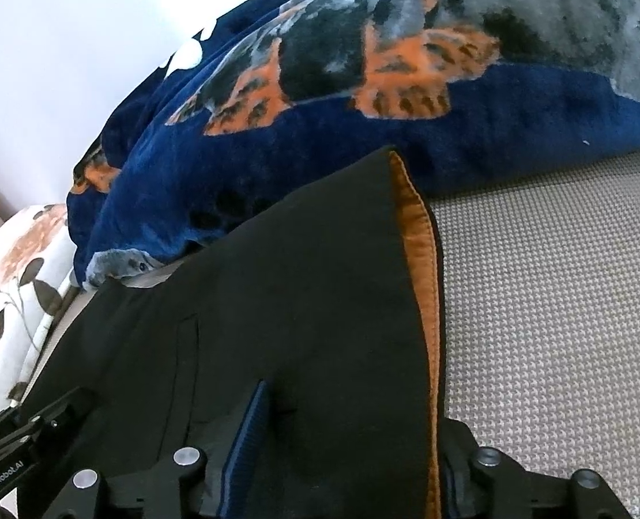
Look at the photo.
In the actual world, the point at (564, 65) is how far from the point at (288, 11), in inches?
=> 7.7
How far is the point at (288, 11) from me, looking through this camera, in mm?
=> 219
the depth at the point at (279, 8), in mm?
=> 237
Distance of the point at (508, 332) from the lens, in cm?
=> 12.1
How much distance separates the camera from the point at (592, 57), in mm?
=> 109
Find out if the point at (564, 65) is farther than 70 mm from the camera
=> yep
